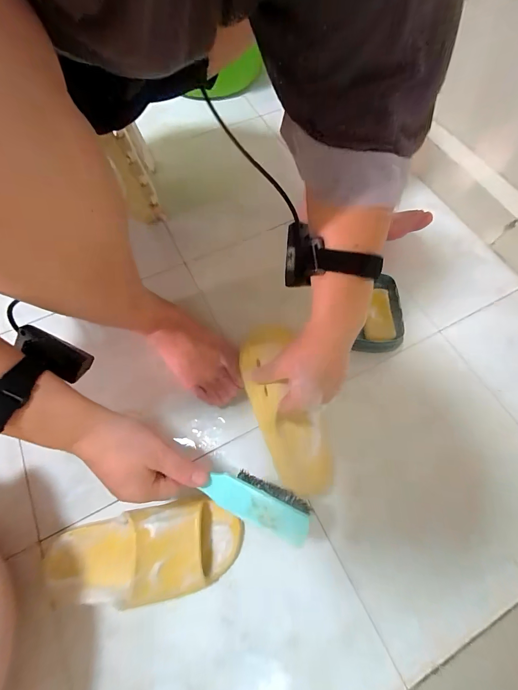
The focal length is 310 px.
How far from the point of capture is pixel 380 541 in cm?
40.2

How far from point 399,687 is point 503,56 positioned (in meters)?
0.927

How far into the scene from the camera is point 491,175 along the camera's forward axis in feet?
1.997

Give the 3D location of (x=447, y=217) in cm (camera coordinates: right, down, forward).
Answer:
(39.8, -26.9, 64.9)

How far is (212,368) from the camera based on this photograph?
0.432 meters

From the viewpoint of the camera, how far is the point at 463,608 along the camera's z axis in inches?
14.37

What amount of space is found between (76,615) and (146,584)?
15.2 cm

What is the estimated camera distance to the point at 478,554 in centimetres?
39.3

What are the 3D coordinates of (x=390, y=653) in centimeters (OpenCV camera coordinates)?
(14.8, 34.7, 34.5)

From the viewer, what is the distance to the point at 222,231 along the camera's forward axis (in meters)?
0.633

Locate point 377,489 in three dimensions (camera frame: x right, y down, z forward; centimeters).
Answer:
(17.1, 20.8, 44.1)

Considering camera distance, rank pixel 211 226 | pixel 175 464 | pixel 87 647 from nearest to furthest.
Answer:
pixel 175 464 → pixel 87 647 → pixel 211 226

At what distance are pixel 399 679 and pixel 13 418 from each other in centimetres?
47.4

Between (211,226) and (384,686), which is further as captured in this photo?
(211,226)

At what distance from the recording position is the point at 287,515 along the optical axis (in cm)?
28.8

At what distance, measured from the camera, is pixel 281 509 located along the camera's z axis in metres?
0.290

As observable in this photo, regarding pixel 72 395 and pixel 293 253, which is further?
pixel 293 253

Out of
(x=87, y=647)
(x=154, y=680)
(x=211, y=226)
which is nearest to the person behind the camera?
(x=154, y=680)

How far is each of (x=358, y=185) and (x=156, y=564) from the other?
1.372 ft

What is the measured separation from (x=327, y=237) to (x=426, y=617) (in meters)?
0.449

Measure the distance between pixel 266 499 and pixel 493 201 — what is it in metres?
0.717

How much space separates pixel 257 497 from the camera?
299mm

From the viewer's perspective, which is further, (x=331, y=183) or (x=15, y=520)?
(x=15, y=520)
